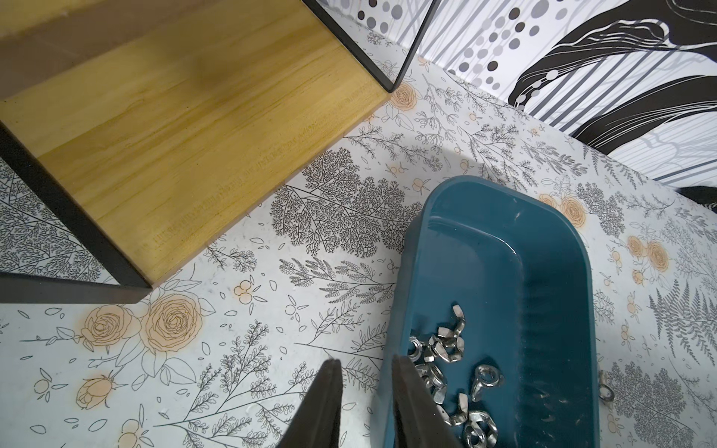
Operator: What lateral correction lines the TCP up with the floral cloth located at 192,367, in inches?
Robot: left 4.8in
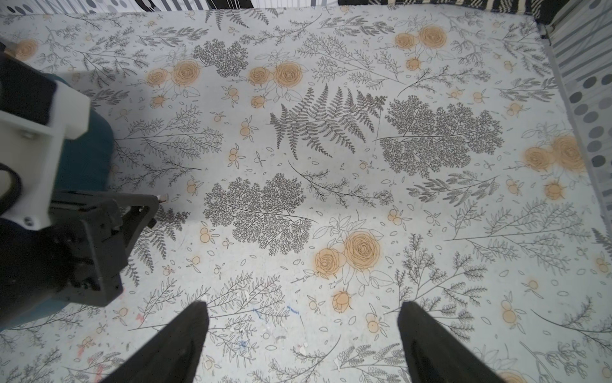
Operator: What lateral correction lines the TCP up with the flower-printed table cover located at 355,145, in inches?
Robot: right 2.5in
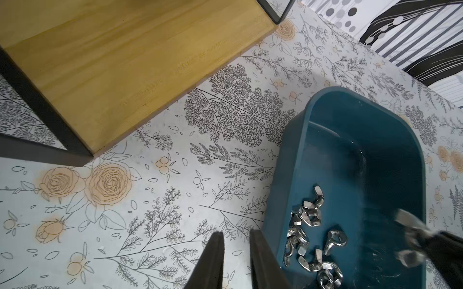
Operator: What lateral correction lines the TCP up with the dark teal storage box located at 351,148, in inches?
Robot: right 6.9in
